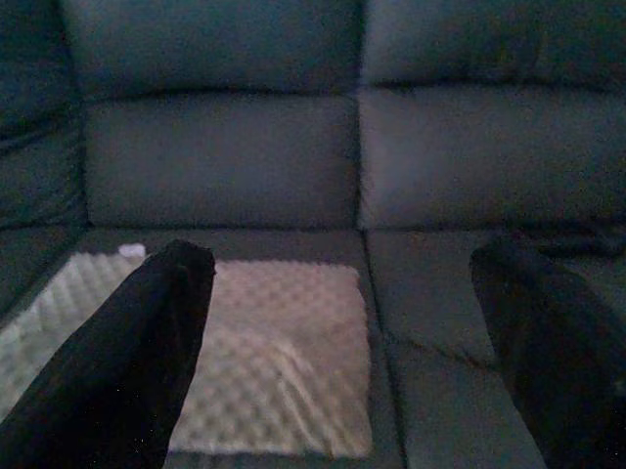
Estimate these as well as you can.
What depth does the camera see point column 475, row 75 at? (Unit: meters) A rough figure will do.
That's 0.72 m.

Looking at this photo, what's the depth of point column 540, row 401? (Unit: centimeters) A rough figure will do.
The depth is 7 cm.

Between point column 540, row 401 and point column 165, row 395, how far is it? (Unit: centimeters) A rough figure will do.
~7 cm

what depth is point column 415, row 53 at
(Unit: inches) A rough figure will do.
Maybe 27 in.

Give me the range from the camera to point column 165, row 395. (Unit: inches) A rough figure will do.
About 3 in from the camera.

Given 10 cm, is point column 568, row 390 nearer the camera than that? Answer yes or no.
yes

